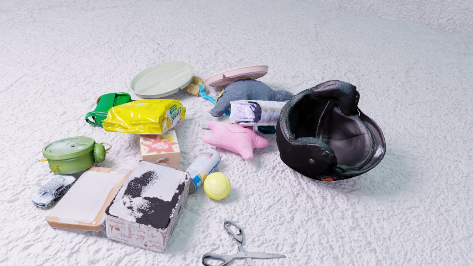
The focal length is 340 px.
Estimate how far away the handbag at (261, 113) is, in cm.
99.2
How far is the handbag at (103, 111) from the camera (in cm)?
101.7
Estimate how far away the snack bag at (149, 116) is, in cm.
93.4
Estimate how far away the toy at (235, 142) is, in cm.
97.8
